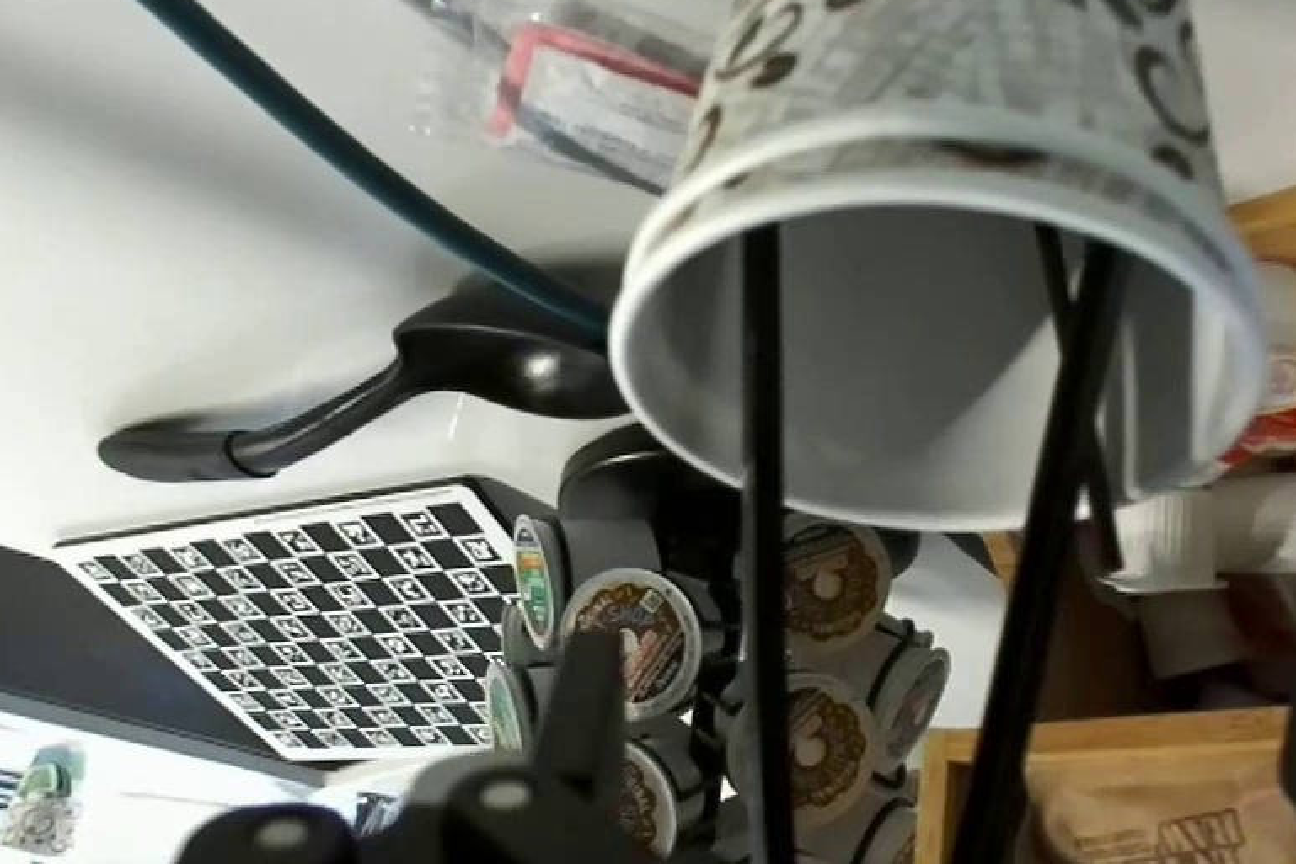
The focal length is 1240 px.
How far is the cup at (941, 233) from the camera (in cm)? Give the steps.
Physical size ≈ 7.4 cm
Edges: (637, 233), (1234, 233)
Size in the image = 1234 - 637 = 597 px
Distance = focal length · physical size / size in the image = 1240 · 7.4 / 597 = 15.4 cm
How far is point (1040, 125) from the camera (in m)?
0.140
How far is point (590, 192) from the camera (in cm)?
33.6
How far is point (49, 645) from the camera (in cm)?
92.8
